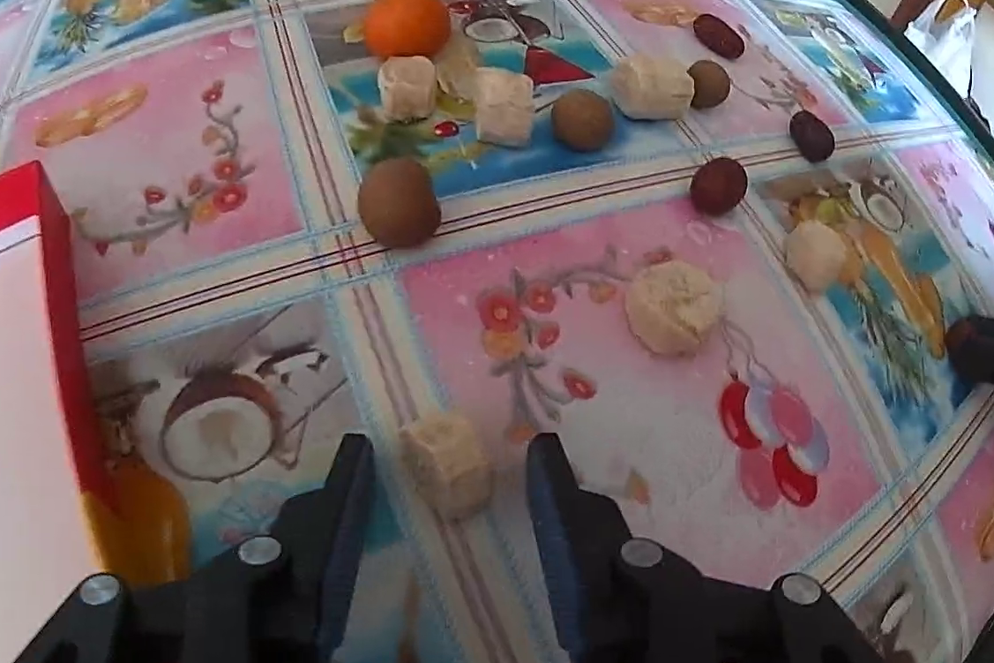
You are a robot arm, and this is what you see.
Query: If I tell someone to run a cable straight from the camera to one object, which needs less cable, the beige cut chunk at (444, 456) or the orange at (406, 22)?
(A) the orange
(B) the beige cut chunk
Result: (B) the beige cut chunk
Query: If a depth map placed the beige cut chunk at the distance where the orange at (406, 22) really is, would the mapped distance for the beige cut chunk be too low or too high?
(A) too high
(B) too low
Result: (A) too high
